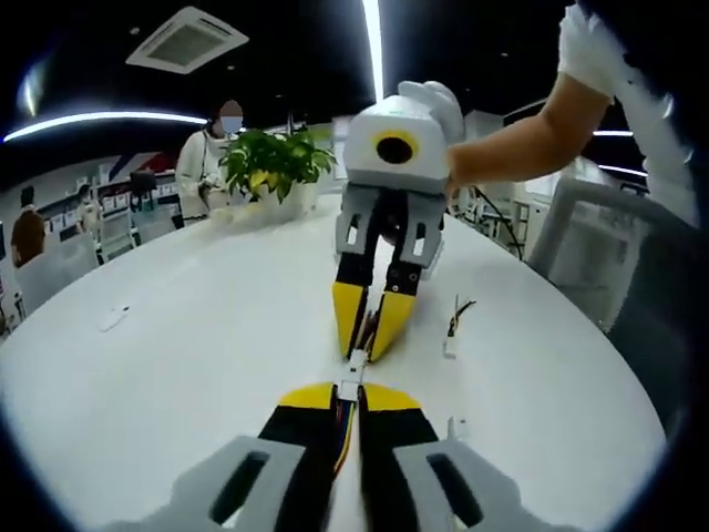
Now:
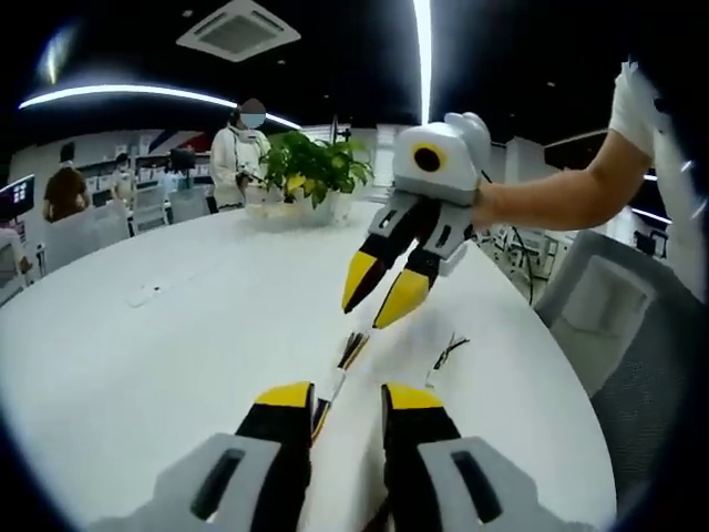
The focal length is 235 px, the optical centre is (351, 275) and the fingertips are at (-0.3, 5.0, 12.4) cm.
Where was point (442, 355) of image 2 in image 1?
[452, 321]
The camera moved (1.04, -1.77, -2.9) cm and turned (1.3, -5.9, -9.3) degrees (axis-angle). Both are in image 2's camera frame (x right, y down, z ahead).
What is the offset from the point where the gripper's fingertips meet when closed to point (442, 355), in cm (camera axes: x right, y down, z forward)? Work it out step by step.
Same point in image 1: (452, 321)
Lens distortion: too large to triangulate
Depth ≈ 21.1 cm
Right of the camera ≈ 9.0 cm
Down from the camera ≈ 7.9 cm
From the fingertips = (right, down, depth) - fingertips = (9.0, 7.9, 21.1) - (-0.3, 5.0, 12.4) = (9.3, 2.9, 8.7) cm
Between the fingers? no
